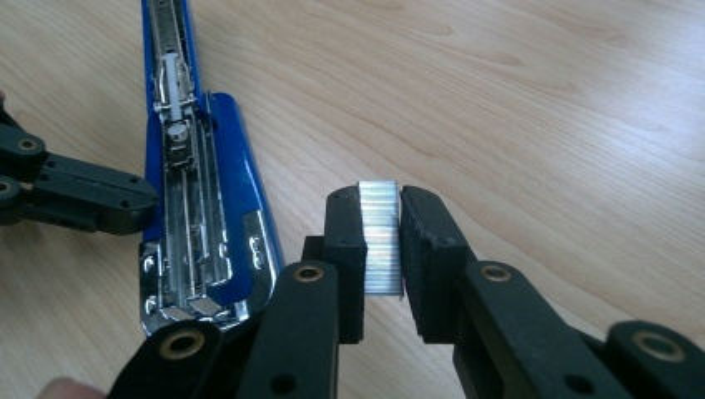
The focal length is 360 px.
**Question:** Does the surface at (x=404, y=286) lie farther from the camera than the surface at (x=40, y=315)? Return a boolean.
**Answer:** False

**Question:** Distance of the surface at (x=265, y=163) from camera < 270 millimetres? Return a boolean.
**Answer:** True

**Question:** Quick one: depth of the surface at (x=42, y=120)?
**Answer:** 210 millimetres.

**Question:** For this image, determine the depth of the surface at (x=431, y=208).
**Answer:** 85 millimetres.

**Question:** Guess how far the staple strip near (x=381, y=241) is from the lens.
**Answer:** 93 millimetres.

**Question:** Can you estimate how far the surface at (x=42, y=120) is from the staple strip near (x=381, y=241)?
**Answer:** 229 millimetres.

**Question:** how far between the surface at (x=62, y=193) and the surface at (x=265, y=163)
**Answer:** 86 millimetres.

